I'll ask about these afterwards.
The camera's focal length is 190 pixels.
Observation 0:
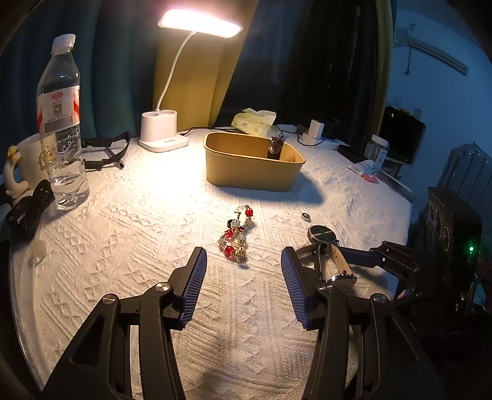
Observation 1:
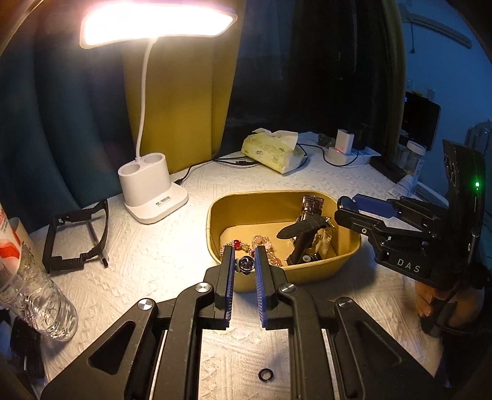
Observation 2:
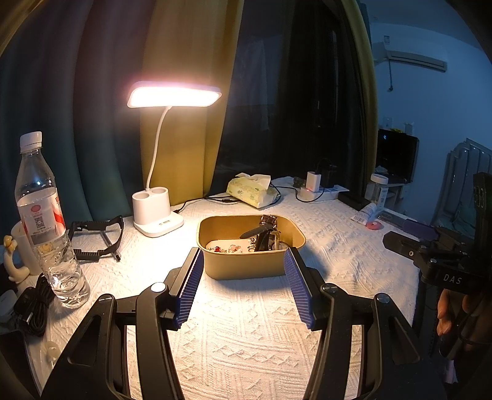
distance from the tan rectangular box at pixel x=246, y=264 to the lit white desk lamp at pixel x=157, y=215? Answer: 24.6 cm
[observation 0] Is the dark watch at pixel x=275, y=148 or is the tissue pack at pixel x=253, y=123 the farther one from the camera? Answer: the tissue pack
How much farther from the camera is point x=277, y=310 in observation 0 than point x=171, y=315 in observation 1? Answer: 8.0 cm
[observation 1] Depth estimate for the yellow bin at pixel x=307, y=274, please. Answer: 16.8 cm
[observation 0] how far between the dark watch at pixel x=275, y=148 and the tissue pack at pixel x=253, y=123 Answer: 23.8 cm
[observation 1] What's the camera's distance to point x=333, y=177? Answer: 39.7 cm
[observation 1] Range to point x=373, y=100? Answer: 71.8 cm
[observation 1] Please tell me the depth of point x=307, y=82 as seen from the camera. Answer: 61.3 cm
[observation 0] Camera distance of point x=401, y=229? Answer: 27.7 cm
